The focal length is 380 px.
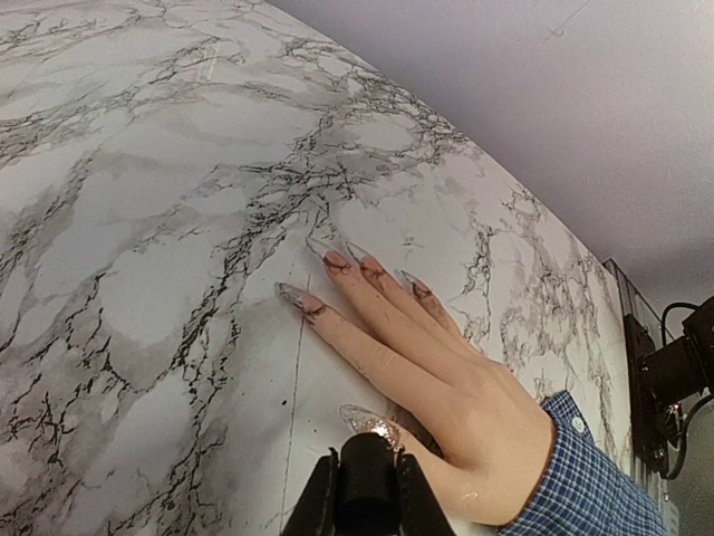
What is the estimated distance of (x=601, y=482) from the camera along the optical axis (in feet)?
0.471

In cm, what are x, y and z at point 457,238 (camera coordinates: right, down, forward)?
(7.1, -2.8, 27.8)

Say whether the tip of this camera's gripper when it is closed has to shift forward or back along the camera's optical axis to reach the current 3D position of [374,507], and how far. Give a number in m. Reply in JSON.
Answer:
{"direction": "back", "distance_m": 0.026}

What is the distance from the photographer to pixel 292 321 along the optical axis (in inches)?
6.70

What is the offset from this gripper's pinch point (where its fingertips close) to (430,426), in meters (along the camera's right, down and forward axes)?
(0.027, 0.011, 0.057)

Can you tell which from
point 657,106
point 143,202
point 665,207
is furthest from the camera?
point 665,207

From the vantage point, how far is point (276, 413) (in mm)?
141

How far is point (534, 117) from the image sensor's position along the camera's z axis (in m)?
0.423

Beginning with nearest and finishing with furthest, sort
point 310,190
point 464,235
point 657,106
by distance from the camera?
point 310,190, point 464,235, point 657,106

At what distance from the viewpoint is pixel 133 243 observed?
149 millimetres

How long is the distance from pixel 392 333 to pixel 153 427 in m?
0.109

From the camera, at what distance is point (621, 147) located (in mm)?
389

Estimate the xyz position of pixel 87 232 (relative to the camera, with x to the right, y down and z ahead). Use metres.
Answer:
(-0.126, -0.020, 0.139)

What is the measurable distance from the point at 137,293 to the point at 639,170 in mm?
543

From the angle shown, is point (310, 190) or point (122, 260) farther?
point (310, 190)

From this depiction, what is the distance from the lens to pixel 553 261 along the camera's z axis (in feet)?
1.146

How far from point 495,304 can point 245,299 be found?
0.173 meters

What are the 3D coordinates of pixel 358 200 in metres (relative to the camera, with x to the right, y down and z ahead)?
(-0.004, -0.050, 0.246)

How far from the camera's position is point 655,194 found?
0.396 meters

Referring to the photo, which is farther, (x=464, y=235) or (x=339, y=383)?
(x=464, y=235)

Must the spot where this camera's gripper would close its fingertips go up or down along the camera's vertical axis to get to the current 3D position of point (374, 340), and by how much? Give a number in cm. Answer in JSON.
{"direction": "up", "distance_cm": 2.5}

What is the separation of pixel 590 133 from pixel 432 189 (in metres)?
0.276

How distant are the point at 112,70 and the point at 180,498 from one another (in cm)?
27.4

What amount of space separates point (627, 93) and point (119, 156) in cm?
51.9

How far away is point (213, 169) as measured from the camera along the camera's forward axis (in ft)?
0.655

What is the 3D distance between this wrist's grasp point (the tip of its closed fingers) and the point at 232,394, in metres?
0.069

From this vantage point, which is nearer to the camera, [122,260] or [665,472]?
[122,260]
